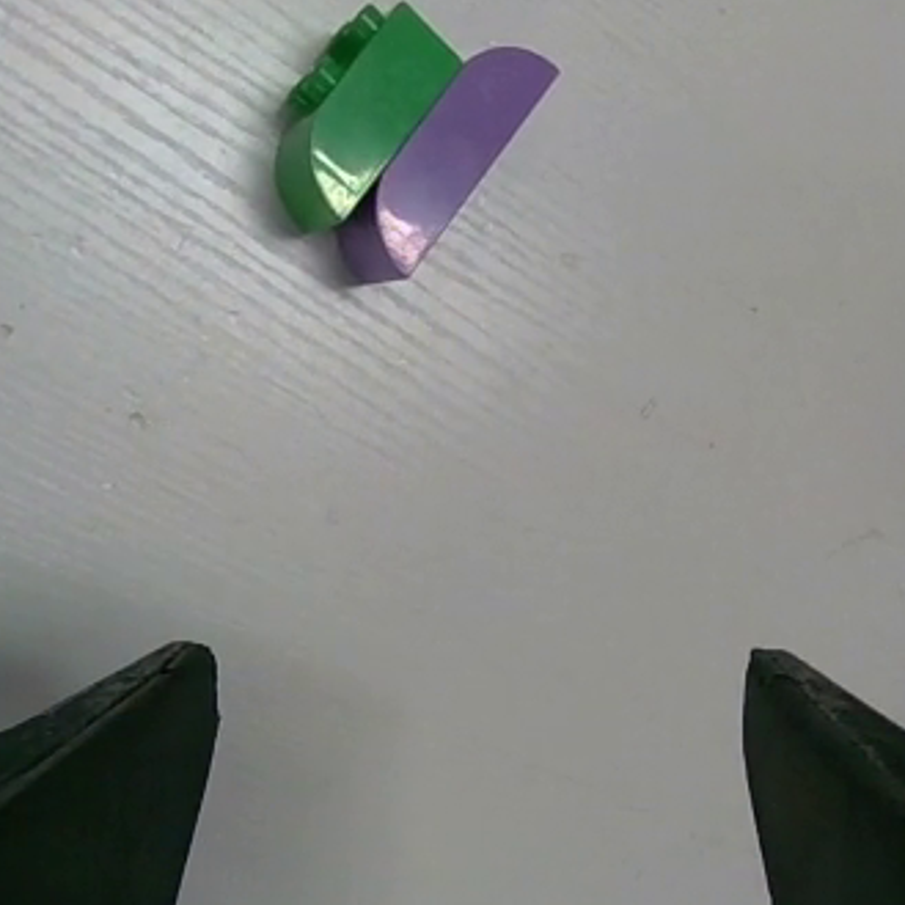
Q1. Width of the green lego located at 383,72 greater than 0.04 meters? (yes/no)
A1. No

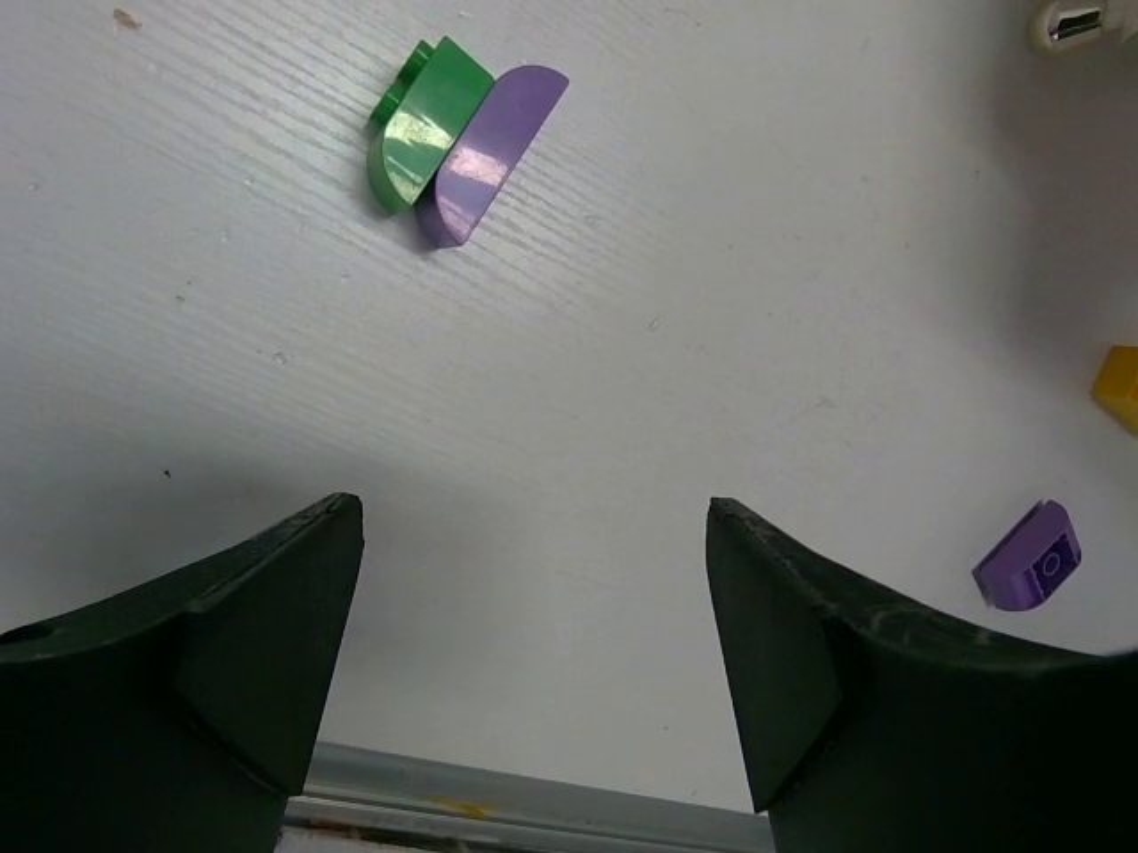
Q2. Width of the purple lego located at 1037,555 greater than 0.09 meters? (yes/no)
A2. No

